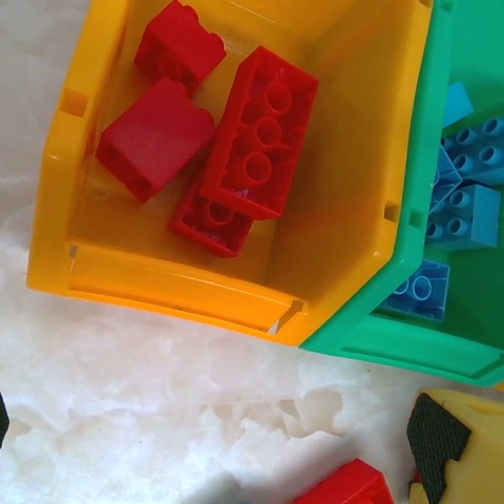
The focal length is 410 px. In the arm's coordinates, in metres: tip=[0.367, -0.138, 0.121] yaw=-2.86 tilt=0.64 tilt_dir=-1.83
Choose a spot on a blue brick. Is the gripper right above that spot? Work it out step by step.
Blue brick: pixel (501, 151)
Spot straight below the gripper: (123, 346)
Offset right in the image ≈ 0.186 m
Offset up in the image ≈ 0.100 m
Image right, in the arm's axes = (cos(yaw), sin(yaw)) = (cos(-2.86), sin(-2.86)) = (-0.961, -0.278)
Image up, in the arm's axes = (-sin(yaw), cos(yaw)) = (0.278, -0.961)
Move = offset right × image right + offset up × image up = 0.186 × (-0.961, -0.278) + 0.100 × (0.278, -0.961) = (-0.151, -0.148) m
Goal = tip + move = (0.367, -0.138) + (-0.151, -0.148) = (0.216, -0.286) m
Length of the move = √((-0.151)² + (-0.148)²) = 0.211 m
Lined up (within 0.02 m)? 0.211 ≥ 0.02, so no
